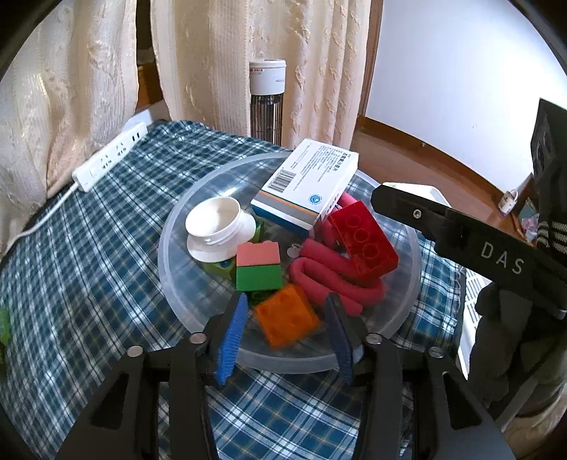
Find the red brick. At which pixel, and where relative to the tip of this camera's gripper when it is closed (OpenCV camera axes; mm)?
(363, 242), offset (60, -32, 28)

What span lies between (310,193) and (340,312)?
12.0cm

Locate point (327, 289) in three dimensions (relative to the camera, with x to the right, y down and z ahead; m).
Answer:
(0.032, 0.037, 0.157)

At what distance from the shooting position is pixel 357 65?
2.921 feet

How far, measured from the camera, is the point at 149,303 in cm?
15.9

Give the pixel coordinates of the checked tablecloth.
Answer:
[89, 269]

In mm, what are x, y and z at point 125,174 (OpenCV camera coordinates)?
(-265, -109, 281)

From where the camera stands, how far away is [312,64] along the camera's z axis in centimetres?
70.3

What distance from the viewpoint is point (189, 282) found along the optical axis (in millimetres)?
173

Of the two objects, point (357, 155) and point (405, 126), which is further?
point (405, 126)

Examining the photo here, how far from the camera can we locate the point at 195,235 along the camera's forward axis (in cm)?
16.1

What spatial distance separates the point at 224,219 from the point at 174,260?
5.5 cm

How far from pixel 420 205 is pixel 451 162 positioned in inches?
102.51

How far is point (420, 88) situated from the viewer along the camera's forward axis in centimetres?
147.6

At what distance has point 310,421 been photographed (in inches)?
4.36

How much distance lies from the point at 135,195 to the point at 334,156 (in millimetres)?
260

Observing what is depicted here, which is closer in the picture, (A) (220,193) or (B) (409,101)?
(A) (220,193)

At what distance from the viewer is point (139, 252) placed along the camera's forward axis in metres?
0.189

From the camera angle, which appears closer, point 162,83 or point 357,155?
point 357,155
